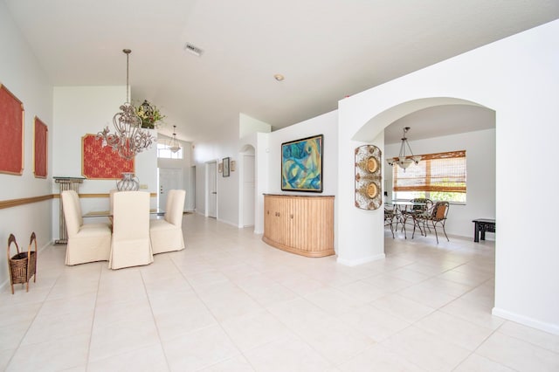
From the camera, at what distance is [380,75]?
157 inches

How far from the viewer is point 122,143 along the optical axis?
4043 mm

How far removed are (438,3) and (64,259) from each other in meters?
5.71

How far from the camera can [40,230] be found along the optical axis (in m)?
4.09

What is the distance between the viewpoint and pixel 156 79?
5434 millimetres

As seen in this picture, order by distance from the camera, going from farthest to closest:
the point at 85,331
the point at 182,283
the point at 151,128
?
the point at 151,128 → the point at 182,283 → the point at 85,331

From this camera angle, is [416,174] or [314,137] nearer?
[314,137]

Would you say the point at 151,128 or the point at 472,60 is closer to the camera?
the point at 472,60

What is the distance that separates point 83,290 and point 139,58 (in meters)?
3.69

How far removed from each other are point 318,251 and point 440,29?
3.24 meters

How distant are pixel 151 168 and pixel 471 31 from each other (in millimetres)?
6069

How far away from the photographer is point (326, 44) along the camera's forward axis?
355 centimetres

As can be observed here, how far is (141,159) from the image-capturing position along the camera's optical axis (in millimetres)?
5824

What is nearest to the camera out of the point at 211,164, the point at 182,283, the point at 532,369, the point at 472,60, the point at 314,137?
the point at 532,369

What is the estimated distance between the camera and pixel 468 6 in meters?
2.61

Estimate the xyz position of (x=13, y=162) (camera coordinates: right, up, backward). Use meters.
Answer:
(-3.04, 0.26, -2.95)

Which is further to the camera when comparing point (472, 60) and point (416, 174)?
point (416, 174)

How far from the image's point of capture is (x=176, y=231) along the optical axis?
14.0 ft

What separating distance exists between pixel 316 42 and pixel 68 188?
5.01 metres

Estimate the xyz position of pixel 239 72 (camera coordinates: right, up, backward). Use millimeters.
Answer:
(-728, 2087, -4738)

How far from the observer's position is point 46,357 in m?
1.63

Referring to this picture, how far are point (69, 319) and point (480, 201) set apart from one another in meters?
6.82

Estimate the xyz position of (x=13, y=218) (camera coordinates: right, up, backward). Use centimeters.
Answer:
(-307, -38, -299)
